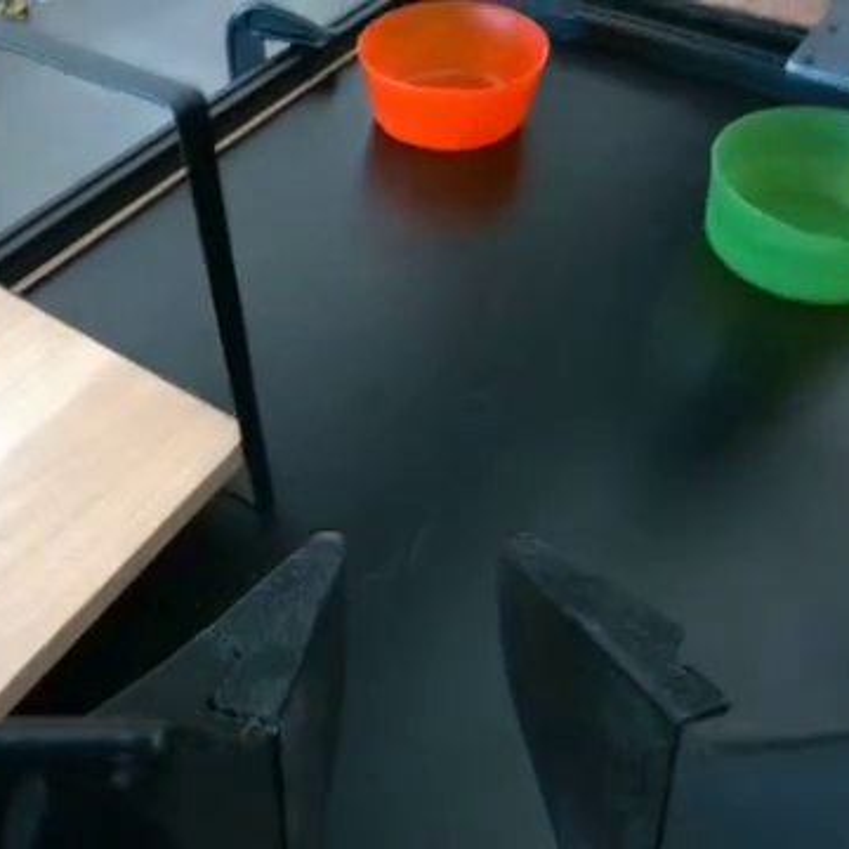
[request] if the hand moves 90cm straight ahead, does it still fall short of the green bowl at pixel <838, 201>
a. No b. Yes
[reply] a.
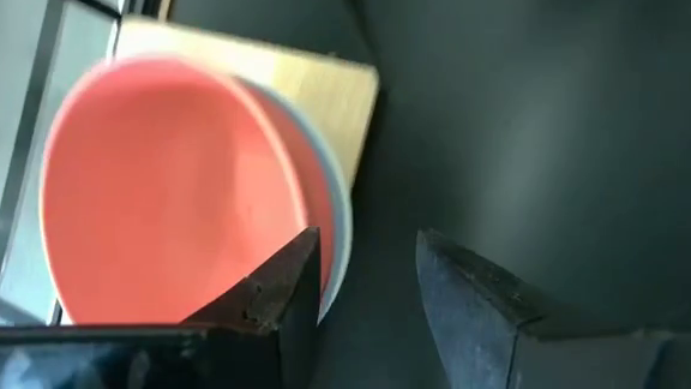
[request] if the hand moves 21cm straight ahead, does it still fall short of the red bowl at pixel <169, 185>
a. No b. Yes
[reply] a.
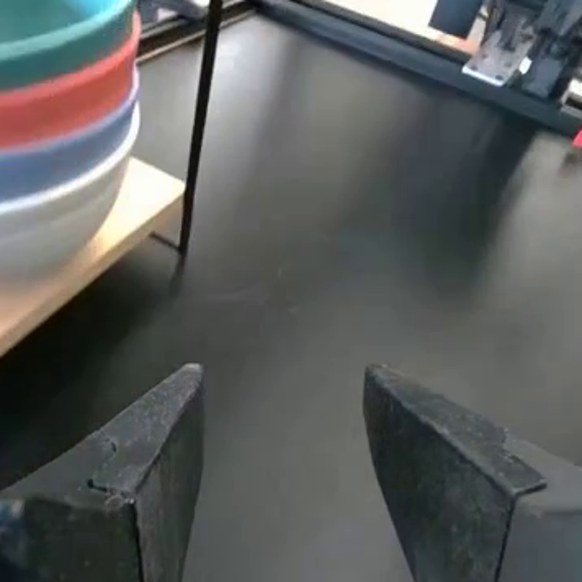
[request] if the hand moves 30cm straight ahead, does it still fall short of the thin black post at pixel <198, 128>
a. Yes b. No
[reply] b.
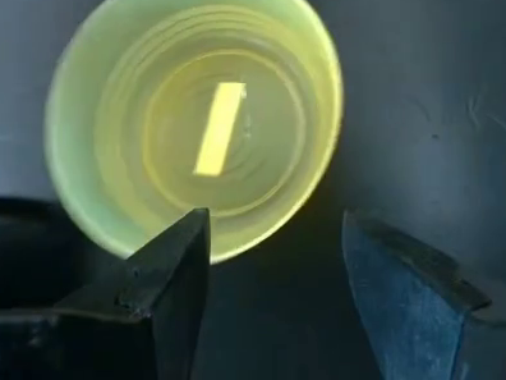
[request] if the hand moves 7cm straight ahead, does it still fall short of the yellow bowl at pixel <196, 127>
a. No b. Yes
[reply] b.
